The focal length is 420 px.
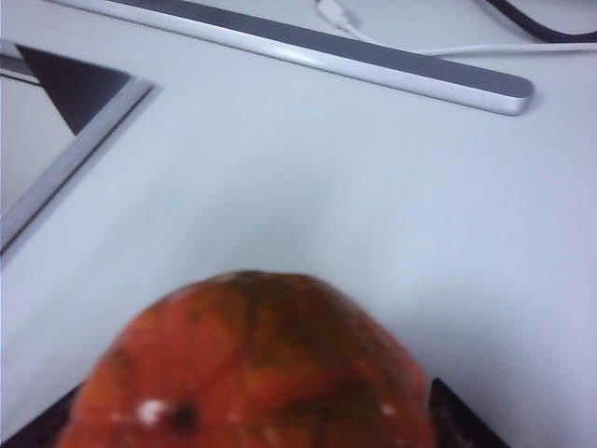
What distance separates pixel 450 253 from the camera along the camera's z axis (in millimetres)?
159

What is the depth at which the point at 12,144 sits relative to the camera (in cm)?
19.6

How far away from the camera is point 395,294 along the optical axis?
0.149m

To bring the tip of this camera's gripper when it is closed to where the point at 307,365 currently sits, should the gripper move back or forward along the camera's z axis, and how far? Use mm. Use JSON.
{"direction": "back", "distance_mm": 28}

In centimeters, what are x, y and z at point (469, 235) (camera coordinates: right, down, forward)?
(6.3, 0.5, 16.3)

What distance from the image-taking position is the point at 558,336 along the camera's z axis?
139mm

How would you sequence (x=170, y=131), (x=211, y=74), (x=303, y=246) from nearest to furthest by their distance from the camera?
(x=303, y=246) < (x=170, y=131) < (x=211, y=74)

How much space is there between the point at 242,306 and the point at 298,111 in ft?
0.489

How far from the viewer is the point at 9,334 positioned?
144 mm

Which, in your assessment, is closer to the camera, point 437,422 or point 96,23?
point 437,422

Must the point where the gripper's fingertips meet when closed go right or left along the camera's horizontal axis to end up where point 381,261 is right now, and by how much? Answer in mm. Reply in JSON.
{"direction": "right", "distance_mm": 38}

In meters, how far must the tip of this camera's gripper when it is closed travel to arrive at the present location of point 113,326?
0.074

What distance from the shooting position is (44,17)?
263mm

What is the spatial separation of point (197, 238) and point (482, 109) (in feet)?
0.482

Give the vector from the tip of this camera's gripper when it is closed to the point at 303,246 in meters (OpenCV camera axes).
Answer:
(0.009, -0.028, 0.066)

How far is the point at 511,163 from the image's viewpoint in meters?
0.184

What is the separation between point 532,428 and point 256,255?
10.4 cm

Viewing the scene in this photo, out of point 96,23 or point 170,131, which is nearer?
point 170,131

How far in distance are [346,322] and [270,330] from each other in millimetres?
18

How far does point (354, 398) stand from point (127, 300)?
0.356 feet

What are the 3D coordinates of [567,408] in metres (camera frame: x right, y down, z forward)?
(0.079, 0.055, 0.127)

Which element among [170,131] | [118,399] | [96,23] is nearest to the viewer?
[118,399]

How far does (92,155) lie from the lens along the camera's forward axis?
192 mm

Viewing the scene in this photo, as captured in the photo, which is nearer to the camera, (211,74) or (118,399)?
(118,399)

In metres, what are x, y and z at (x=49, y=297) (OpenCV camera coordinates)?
(-0.090, 0.027, 0.152)

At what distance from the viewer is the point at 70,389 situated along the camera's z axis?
0.133 m
